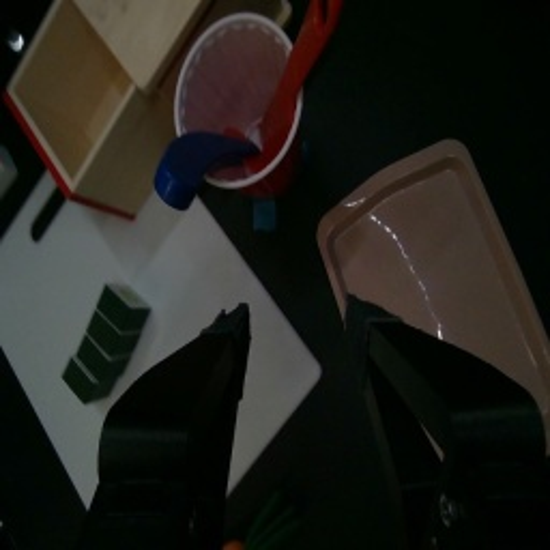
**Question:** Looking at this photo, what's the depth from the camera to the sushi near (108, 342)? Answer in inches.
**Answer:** 13.6 in

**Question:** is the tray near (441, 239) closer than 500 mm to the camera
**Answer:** yes

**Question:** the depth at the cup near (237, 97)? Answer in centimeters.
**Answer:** 31.2 cm

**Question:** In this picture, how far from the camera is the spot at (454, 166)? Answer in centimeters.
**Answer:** 30.4 cm

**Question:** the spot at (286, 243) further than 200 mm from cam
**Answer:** yes

